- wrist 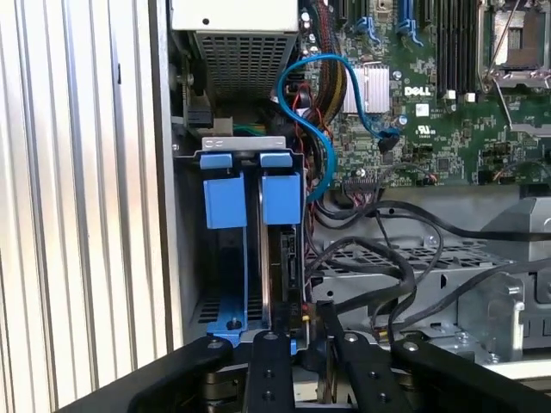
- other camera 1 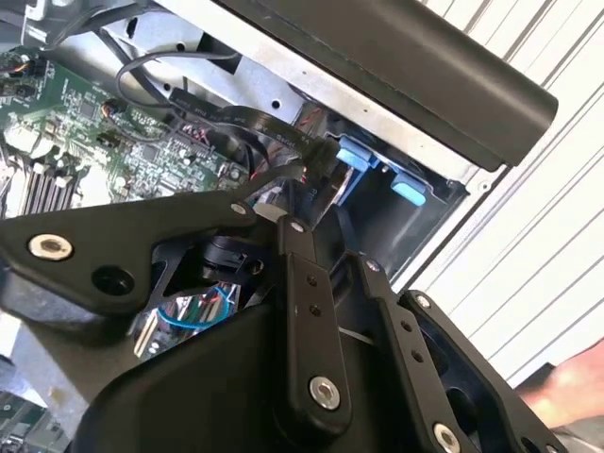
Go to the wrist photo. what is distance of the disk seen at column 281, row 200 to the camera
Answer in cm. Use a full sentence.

From where the picture was taken, the disk seen at column 281, row 200 is about 18.4 centimeters away.

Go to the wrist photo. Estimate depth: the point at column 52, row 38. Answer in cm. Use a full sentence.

The distance between the lens and the point at column 52, row 38 is 30.0 centimeters.

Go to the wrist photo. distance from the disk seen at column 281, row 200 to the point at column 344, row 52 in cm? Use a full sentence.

The Euclidean distance from the disk seen at column 281, row 200 to the point at column 344, row 52 measures 20.6 centimeters.

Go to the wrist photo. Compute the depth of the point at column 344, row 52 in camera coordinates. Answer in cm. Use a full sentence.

Along the camera's viewing axis, the point at column 344, row 52 is 31.8 centimeters out.

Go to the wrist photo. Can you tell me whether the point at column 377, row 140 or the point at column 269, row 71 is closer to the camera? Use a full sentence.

Between the point at column 269, row 71 and the point at column 377, row 140, the nearer to the camera turns out to be the point at column 269, row 71.

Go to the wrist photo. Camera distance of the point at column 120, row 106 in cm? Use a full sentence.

The distance between the lens and the point at column 120, row 106 is 31.2 centimeters.

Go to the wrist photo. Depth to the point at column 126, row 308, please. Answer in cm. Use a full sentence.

The camera sees the point at column 126, row 308 at a depth of 32.2 centimeters.

